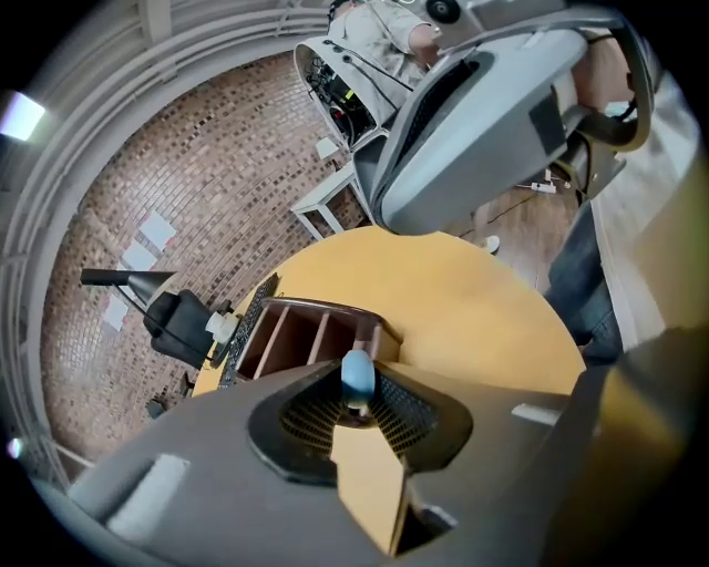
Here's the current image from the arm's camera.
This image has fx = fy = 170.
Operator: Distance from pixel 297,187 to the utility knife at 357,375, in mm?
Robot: ~1881 mm.
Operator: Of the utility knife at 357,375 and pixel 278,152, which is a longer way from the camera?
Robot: Pixel 278,152.
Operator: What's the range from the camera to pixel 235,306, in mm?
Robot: ~1449 mm.
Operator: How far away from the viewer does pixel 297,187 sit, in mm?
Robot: ~1553 mm.
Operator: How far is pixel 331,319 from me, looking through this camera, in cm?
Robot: ~17 cm.
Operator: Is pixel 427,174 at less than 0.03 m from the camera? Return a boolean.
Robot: False
